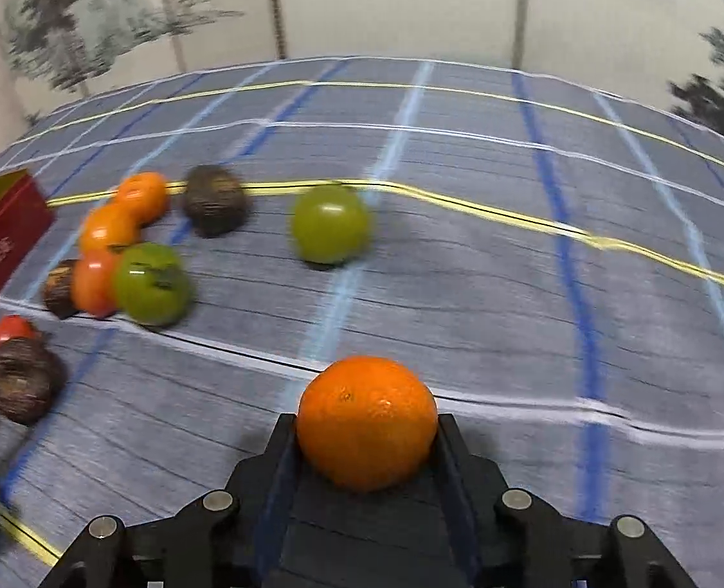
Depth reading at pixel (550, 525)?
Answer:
6.1 cm
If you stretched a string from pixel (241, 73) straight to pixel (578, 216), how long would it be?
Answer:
44.6 cm
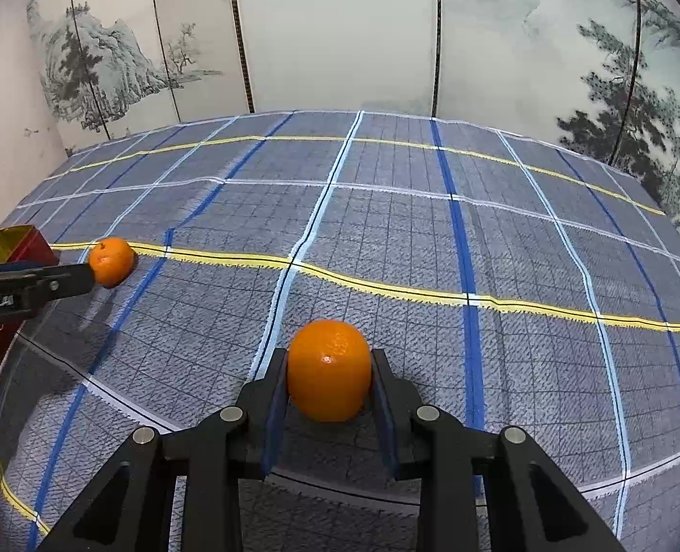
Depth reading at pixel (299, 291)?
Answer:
16.3 cm
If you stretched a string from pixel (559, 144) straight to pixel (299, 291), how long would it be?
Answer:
75.0 cm
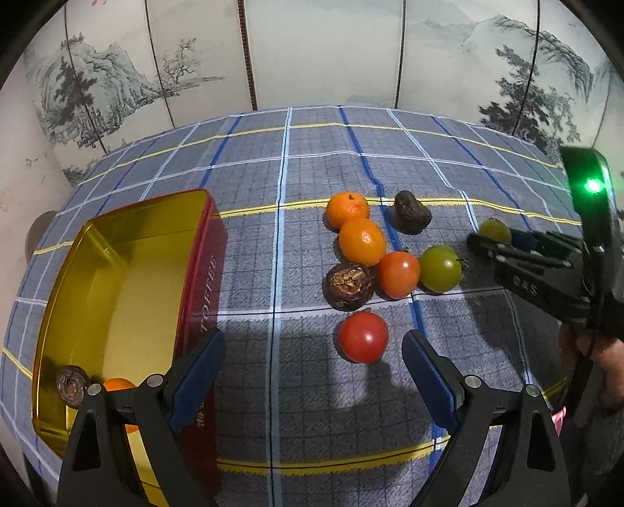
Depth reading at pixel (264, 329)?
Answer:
16.0 cm
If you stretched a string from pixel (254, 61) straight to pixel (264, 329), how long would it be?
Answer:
79.8 cm
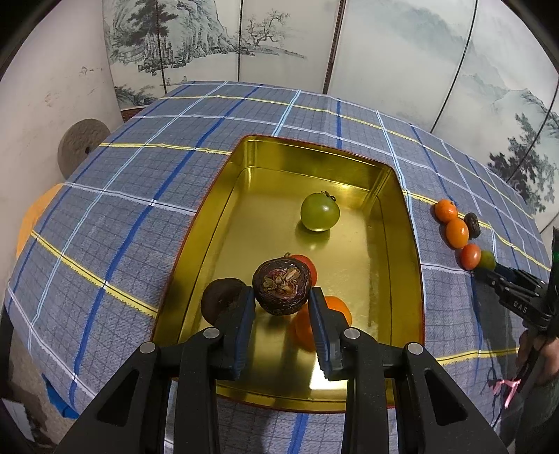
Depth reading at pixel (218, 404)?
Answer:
11.8 cm
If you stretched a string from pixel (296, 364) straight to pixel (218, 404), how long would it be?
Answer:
6.8 cm
